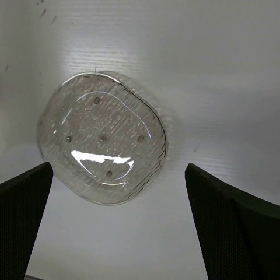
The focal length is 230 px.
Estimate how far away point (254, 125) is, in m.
0.219
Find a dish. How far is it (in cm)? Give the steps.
Position in the image: (103, 144)
Opposite edges: (50, 99), (152, 180)
Size in pixels = √((152 − 50)² + (180 − 99)²) = 130 px
Actual size ≈ 15.4 cm
Depth = focal length × actual size ÷ size in pixels = 230 × 15.4 ÷ 130 = 27.2 cm
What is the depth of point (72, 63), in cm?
24.9
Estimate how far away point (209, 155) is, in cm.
24.0
